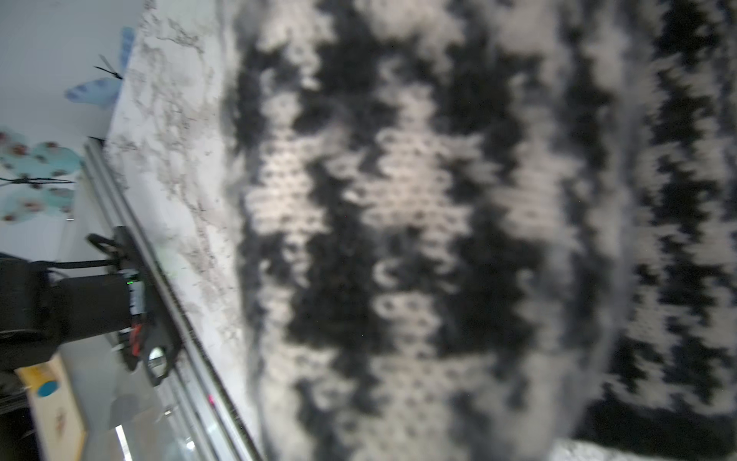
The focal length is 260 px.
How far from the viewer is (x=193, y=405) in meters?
0.271

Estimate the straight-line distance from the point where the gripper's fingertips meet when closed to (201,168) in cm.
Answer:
28.1

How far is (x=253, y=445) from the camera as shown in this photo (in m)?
0.226

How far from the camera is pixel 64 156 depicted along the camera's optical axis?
42.6 cm

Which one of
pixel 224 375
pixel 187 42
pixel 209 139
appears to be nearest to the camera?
pixel 224 375

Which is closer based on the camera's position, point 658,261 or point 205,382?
point 658,261

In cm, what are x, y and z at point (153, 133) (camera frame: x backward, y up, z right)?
(-33.6, 11.7, -28.4)

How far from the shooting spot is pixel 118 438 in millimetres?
362

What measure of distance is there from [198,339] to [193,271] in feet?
0.222

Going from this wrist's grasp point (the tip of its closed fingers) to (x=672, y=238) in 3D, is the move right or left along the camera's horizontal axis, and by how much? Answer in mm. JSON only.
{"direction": "right", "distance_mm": 116}

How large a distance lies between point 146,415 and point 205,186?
0.933 feet

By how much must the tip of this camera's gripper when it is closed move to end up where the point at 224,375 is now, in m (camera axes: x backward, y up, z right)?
(-0.155, -0.082, -0.143)

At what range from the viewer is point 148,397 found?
1.051ft

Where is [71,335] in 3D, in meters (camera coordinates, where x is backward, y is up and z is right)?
(-0.254, -0.098, -0.295)

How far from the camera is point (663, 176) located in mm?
100

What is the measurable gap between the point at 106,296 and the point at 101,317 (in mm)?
21

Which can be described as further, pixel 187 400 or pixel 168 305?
pixel 168 305

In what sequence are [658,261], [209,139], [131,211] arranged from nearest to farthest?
[658,261]
[209,139]
[131,211]

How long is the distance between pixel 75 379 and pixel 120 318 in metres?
0.341

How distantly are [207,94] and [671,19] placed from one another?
345 mm

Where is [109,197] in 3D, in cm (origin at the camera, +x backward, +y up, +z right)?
(-39.7, 4.6, -40.3)

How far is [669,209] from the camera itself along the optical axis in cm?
9.9

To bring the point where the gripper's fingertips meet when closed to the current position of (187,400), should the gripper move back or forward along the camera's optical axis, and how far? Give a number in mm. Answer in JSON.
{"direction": "forward", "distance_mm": 181}

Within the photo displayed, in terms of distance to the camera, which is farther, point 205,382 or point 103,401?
point 103,401

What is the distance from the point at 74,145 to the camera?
0.427m

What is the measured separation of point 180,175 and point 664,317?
15.74 inches

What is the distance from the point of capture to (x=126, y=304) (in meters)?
0.288
